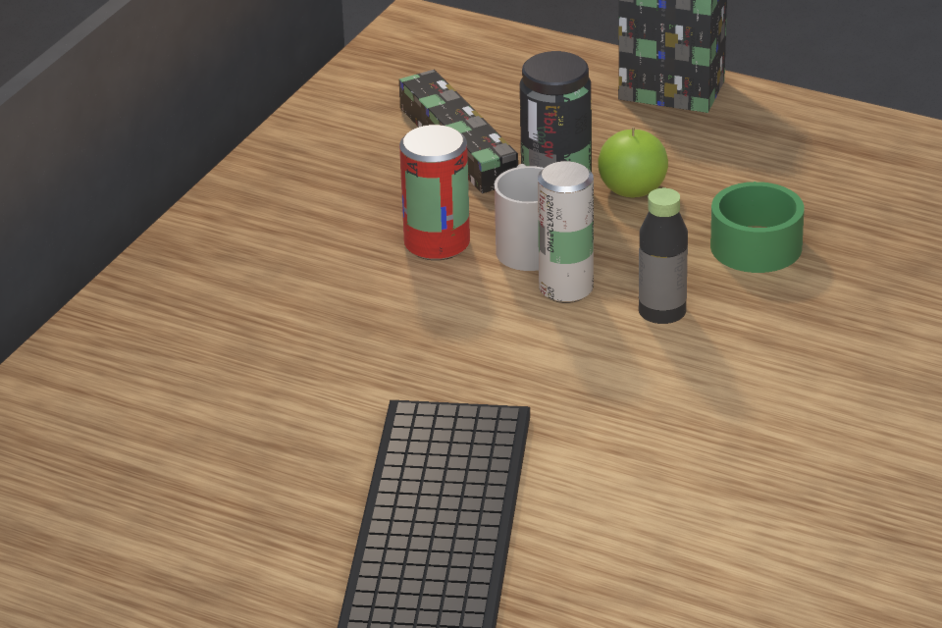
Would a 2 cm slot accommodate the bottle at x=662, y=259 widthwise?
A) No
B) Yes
A
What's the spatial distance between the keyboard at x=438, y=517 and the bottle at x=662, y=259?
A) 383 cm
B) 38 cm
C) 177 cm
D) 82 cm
B
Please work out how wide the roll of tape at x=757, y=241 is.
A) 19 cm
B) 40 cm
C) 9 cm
C
